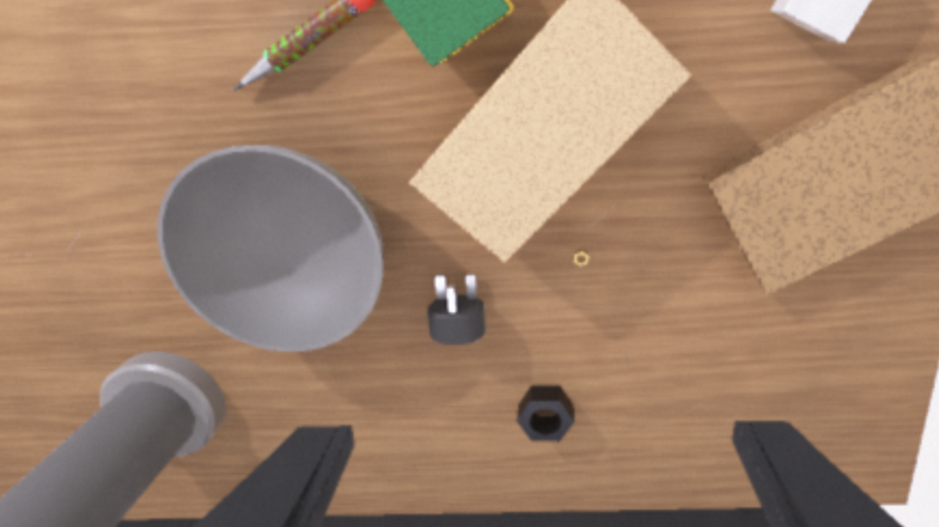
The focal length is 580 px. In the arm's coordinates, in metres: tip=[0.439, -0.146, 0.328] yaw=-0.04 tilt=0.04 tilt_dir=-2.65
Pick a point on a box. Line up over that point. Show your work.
Box: pixel (549, 120)
Spot straight below the gripper: (556, 135)
Error right in the picture ~ -0.003 m
Error up in the picture ~ 0.009 m
Picture right, in the arm's axes = (cos(yaw), sin(yaw)) = (cos(-0.04), sin(-0.04)) = (0.999, -0.040)
Picture up, in the arm's axes = (-sin(yaw), cos(yaw)) = (0.040, 0.999)
Move = error right * picture right + error up * picture up = -0.003 * (0.999, -0.040) + 0.009 * (0.040, 0.999) = (-0.003, 0.009) m
New position = tip + move = (0.439, -0.146) + (-0.003, 0.009) = (0.436, -0.137) m
Distance to move = sqrt((-0.003)**2 + 0.009**2) = 0.009 m
Lined up before moving (within 0.02 m)? 0.009 < 0.02, so yes
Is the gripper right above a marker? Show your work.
Marker: pixel (311, 33)
Spot straight below the gripper: (556, 135)
Error right in the picture ~ -0.147 m
Error up in the picture ~ 0.054 m
Picture right, in the arm's axes = (cos(yaw), sin(yaw)) = (cos(-0.04), sin(-0.04)) = (0.999, -0.040)
Picture up, in the arm's axes = (-sin(yaw), cos(yaw)) = (0.040, 0.999)
Move = error right * picture right + error up * picture up = -0.147 * (0.999, -0.040) + 0.054 * (0.040, 0.999) = (-0.145, 0.060) m
New position = tip + move = (0.439, -0.146) + (-0.145, 0.060) = (0.294, -0.086) m
Distance to move = sqrt((-0.145)**2 + 0.060**2) = 0.157 m
Lined up (within 0.02 m)? 0.157 >= 0.02, so no
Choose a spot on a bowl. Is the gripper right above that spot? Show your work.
Bowl: pixel (272, 248)
Spot straight below the gripper: (556, 135)
Error right in the picture ~ -0.204 m
Error up in the picture ~ -0.091 m
Picture right, in the arm's axes = (cos(yaw), sin(yaw)) = (cos(-0.04), sin(-0.04)) = (0.999, -0.040)
Picture up, in the arm's axes = (-sin(yaw), cos(yaw)) = (0.040, 0.999)
Move = error right * picture right + error up * picture up = -0.204 * (0.999, -0.040) + (-0.091) * (0.040, 0.999) = (-0.207, -0.083) m
New position = tip + move = (0.439, -0.146) + (-0.207, -0.083) = (0.232, -0.229) m
Distance to move = sqrt((-0.207)**2 + (-0.083)**2) = 0.223 m
Lined up (within 0.02 m)? 0.223 >= 0.02, so no
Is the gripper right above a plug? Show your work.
Plug: pixel (456, 315)
Spot straight below the gripper: (556, 135)
Error right in the picture ~ -0.069 m
Error up in the picture ~ -0.130 m
Picture right, in the arm's axes = (cos(yaw), sin(yaw)) = (cos(-0.04), sin(-0.04)) = (0.999, -0.040)
Picture up, in the arm's axes = (-sin(yaw), cos(yaw)) = (0.040, 0.999)
Move = error right * picture right + error up * picture up = -0.069 * (0.999, -0.040) + (-0.130) * (0.040, 0.999) = (-0.074, -0.127) m
New position = tip + move = (0.439, -0.146) + (-0.074, -0.127) = (0.365, -0.273) m
Distance to move = sqrt((-0.074)**2 + (-0.127)**2) = 0.147 m
Lined up (within 0.02 m)? 0.147 >= 0.02, so no
